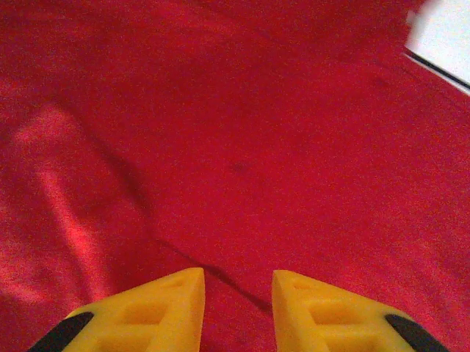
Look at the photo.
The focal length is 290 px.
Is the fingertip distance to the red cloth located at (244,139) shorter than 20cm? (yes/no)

yes

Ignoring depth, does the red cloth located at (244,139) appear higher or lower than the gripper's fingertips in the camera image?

higher

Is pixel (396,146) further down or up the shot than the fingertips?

up

